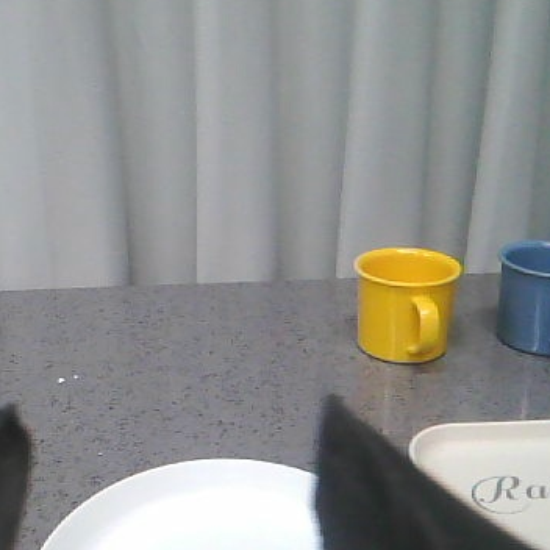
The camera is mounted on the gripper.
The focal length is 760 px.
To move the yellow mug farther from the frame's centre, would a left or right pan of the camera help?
Left.

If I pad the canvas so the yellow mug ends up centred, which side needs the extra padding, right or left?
Right.

